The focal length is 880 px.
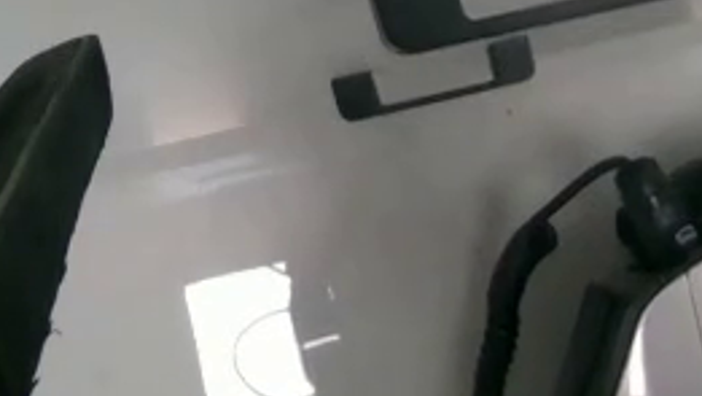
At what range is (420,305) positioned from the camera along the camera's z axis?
24.76 inches

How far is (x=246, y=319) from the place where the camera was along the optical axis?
598mm

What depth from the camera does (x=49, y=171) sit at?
11.1 cm

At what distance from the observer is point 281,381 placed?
598mm
